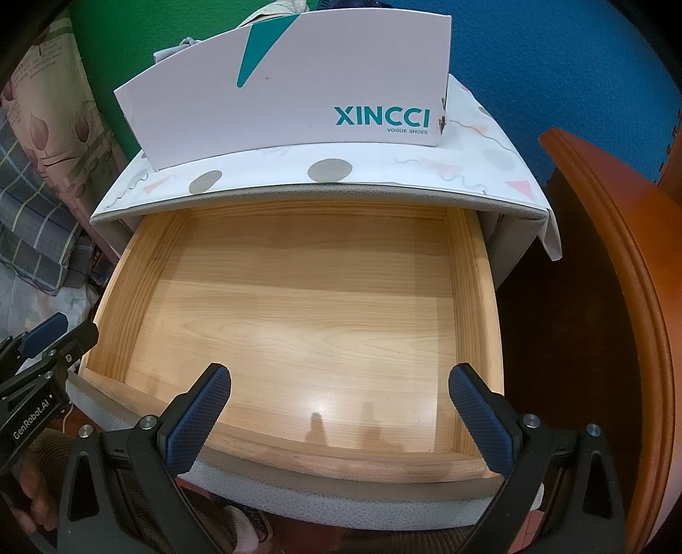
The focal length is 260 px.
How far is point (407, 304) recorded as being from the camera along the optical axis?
26.3cm

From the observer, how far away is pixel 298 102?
157mm

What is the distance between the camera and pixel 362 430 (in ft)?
0.683

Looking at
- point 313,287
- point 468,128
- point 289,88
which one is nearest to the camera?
point 289,88

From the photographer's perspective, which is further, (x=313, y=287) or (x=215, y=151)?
(x=313, y=287)

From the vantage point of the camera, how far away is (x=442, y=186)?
154mm

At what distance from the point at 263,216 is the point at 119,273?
0.209 meters

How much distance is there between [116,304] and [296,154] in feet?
0.885

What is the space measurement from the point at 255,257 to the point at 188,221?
0.160 m

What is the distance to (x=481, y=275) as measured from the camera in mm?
193

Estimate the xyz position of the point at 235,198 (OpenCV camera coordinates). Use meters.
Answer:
(-0.077, -0.067, 0.175)

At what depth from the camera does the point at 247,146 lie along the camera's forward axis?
0.633 feet

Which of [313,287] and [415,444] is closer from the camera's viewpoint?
[415,444]

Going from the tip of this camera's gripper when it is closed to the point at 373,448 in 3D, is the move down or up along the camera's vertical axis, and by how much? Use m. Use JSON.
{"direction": "down", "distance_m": 0.102}

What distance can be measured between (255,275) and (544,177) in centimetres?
67.8

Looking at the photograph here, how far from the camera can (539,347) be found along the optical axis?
8.86 inches

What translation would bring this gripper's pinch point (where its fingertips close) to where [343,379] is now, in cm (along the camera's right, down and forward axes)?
(0.2, 4.6, 10.4)

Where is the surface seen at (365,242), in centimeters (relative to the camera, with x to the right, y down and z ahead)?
(3.0, -5.5, 30.4)

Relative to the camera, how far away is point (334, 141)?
18.5cm

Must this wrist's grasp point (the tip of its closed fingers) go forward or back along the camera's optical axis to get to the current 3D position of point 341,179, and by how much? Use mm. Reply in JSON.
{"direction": "forward", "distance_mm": 33}

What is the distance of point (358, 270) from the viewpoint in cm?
28.7

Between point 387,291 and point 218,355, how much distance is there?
0.193 metres

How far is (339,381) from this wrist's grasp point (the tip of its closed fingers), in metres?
0.114

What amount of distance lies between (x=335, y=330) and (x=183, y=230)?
288 mm

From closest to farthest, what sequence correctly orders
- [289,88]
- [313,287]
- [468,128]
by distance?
[289,88] → [468,128] → [313,287]

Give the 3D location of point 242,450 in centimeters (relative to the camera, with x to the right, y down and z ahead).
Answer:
(-6.0, 10.0, 13.3)

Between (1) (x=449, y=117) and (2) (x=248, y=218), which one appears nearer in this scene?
(1) (x=449, y=117)
